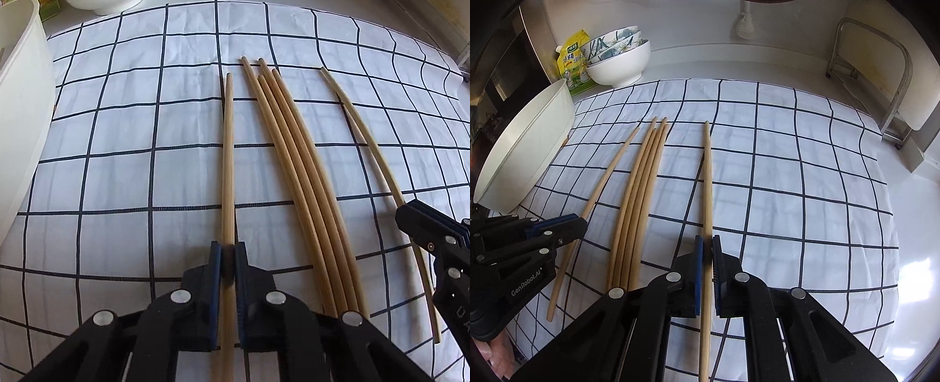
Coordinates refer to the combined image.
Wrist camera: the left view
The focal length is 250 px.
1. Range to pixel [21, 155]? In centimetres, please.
11 cm
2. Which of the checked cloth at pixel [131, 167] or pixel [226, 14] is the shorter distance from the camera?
The checked cloth at pixel [131, 167]
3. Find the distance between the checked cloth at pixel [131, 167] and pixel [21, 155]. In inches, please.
3 in
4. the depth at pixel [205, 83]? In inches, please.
7 in
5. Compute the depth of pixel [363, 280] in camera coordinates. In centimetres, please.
13 cm
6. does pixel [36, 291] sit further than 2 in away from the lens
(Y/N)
Y
